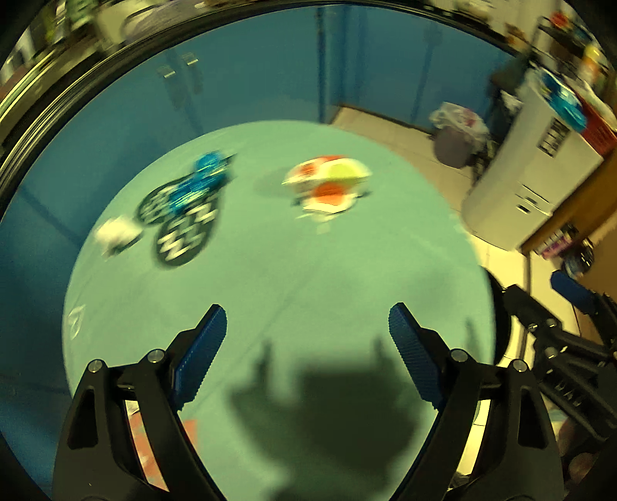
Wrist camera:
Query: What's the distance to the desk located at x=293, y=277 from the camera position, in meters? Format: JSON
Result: {"answer_m": 0.213}
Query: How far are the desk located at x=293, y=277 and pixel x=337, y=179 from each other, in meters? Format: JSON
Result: {"answer_m": 0.102}
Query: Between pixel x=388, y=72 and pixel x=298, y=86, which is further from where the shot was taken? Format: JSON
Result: {"answer": "pixel x=388, y=72"}
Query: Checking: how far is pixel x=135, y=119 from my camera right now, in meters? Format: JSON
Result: {"answer_m": 0.307}
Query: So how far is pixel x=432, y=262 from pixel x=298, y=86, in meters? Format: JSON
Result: {"answer_m": 0.877}
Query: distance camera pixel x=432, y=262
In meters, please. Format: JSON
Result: {"answer_m": 0.211}
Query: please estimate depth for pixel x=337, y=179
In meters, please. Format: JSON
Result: {"answer_m": 0.223}
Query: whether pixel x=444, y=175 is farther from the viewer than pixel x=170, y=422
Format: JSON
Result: {"answer": true}
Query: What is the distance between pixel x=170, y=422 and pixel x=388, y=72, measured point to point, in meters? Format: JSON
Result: {"answer_m": 1.481}
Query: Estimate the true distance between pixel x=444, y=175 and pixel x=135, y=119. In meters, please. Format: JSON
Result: {"answer_m": 1.300}
